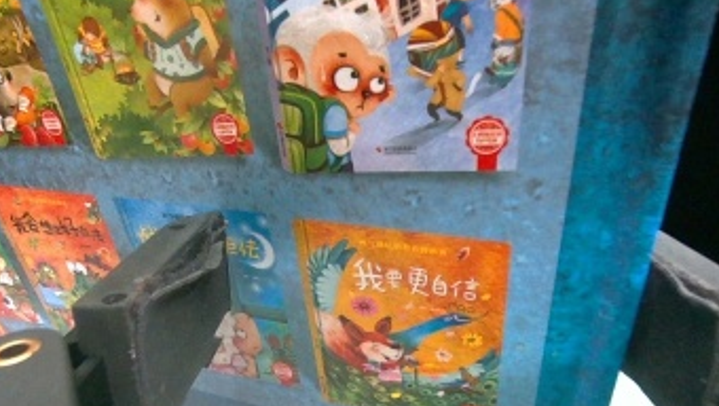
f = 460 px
Q: The spot at (x=333, y=318) and the spot at (x=134, y=43): distance? [millimeters] Roughly is fine. Digits only.
A: 64
Q: Please report the distance between the lens and the spot at (x=134, y=43). [millimeters] Roughly is fine. Digits only.
A: 81
Q: From this vantage point, how far off is the spot at (x=407, y=191)? [millimeters] Roughly is fine. Digits only.
A: 77
Q: For the log: distance between the spot at (x=394, y=79) and the spot at (x=341, y=204)? [millimeters] Roughly is fine. Digits only.
A: 24
Q: I want to know how far the spot at (x=333, y=318) is from the camera. [millimeters] Roughly is fine. Digits only.
A: 95
Q: From this vantage point, how far off is the spot at (x=394, y=79)? [millimeters] Roughly is fine. Digits only.
A: 70
